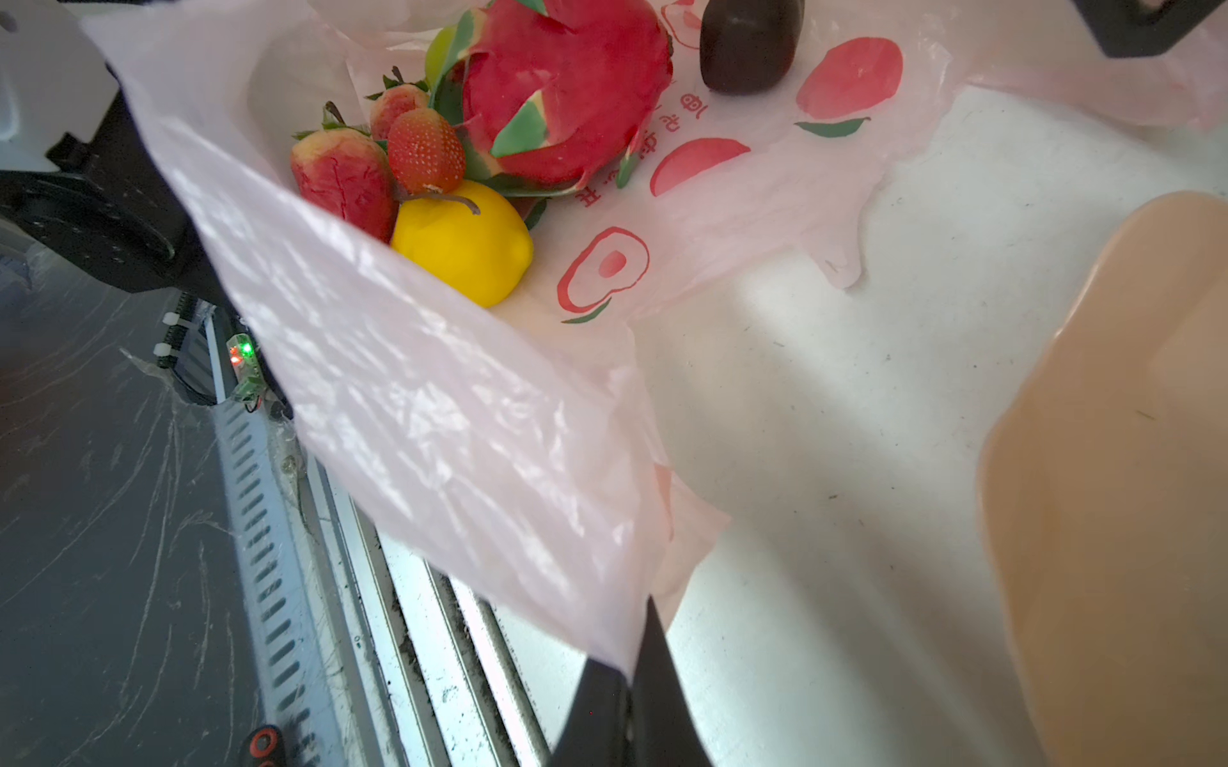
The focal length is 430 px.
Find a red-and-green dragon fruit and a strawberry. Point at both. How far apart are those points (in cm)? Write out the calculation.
Red-and-green dragon fruit: pixel (565, 70), depth ≈ 21.1 cm
Strawberry: pixel (424, 145), depth ≈ 20.5 cm
Gap across the image ≈ 7.6 cm
Depth gap = 21.1 - 20.5 = 0.6 cm
Straight-line distance = sqrt(gap across the image^2 + depth gap^2) = sqrt(7.6^2 + 0.6^2) = 7.6 cm
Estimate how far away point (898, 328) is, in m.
0.20
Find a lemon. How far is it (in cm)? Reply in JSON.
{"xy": [475, 251], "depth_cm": 22.9}
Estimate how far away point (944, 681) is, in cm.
16.1
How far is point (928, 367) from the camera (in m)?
0.20
